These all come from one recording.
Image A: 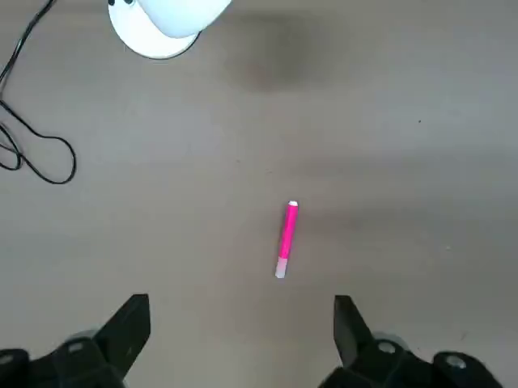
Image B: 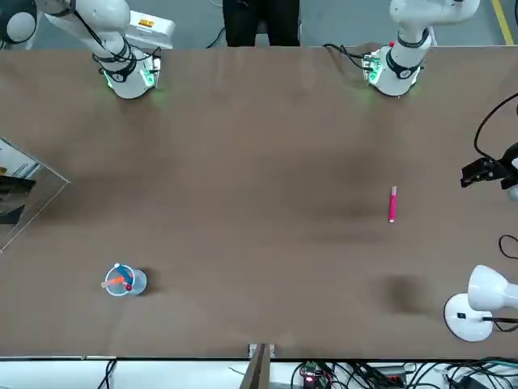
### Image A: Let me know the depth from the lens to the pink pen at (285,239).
52.1 cm.

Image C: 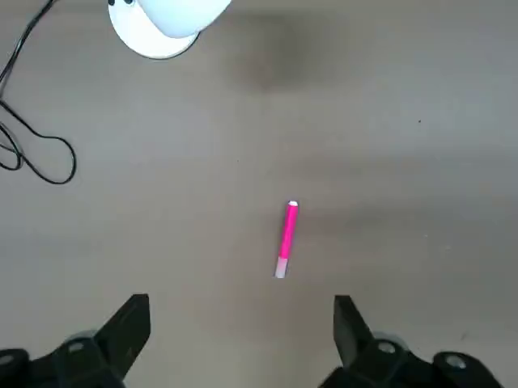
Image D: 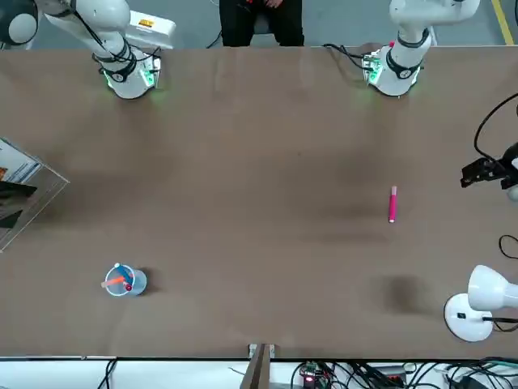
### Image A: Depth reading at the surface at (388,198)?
52.2 cm.

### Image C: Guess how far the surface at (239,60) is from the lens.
48.6 cm.

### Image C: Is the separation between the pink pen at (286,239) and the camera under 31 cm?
No.

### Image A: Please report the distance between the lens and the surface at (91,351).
9.5 cm.

